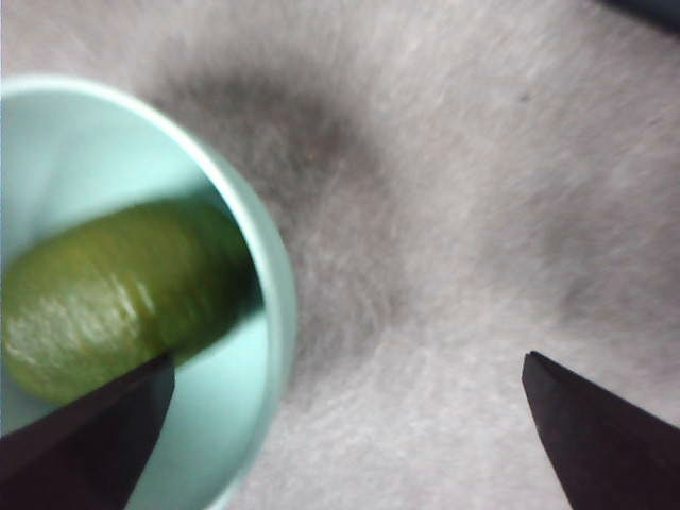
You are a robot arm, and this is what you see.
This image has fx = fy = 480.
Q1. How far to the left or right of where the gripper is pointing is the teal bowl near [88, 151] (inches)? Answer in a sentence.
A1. To be in line with the teal bowl, the fingertips should slide 2.8 in to the left.

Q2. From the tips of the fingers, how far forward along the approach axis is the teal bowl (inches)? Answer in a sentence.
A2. Projected onto the approach axis, the distance from the fingertips to the teal bowl comes to 1.2 in.

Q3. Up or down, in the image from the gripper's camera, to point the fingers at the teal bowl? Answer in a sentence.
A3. In image space, the end effector points at the teal bowl after moving up.

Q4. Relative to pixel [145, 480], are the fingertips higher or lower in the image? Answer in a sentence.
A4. The fingertips are higher in the image.

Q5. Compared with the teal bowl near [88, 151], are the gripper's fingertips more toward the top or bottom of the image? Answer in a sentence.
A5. The gripper's fingertips are closer to the bottom edge than the teal bowl near [88, 151].

